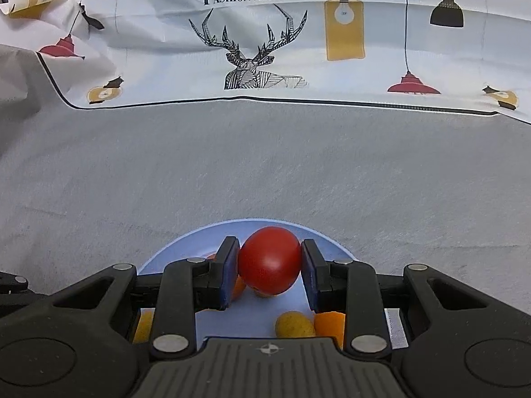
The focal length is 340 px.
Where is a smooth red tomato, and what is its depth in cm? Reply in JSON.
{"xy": [270, 260], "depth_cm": 13.3}
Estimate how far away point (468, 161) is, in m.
0.339
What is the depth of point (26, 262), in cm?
27.5
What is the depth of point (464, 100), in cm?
41.6
